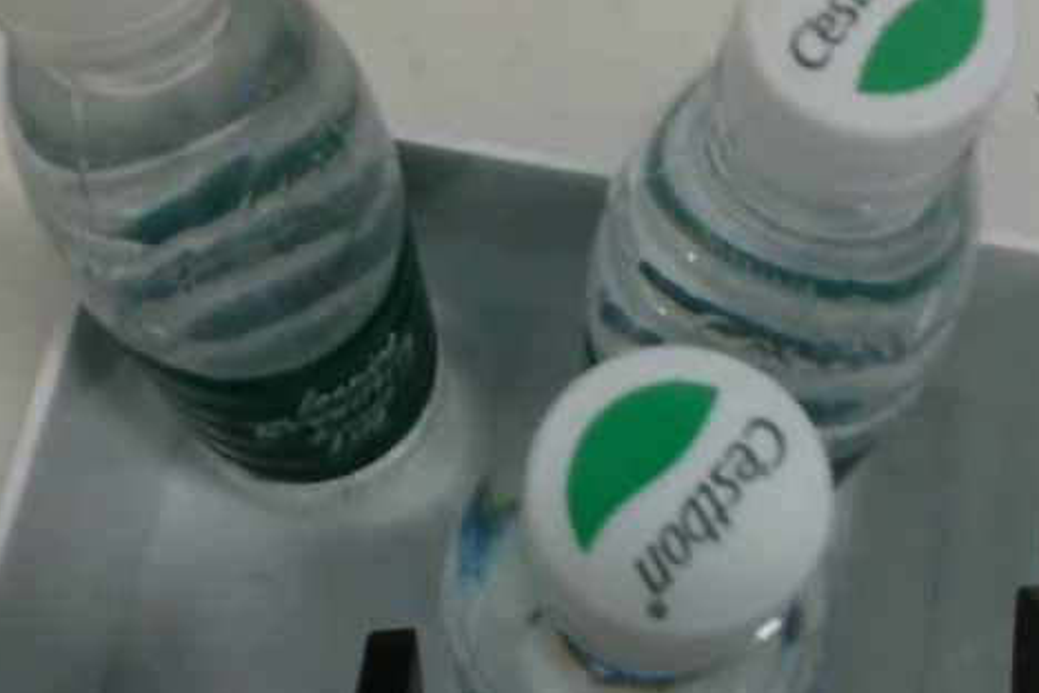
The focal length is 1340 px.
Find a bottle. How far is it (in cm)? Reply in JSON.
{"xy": [791, 225], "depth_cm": 17.4}
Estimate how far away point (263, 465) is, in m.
0.283
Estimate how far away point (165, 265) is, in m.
0.205
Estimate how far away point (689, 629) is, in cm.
13.3
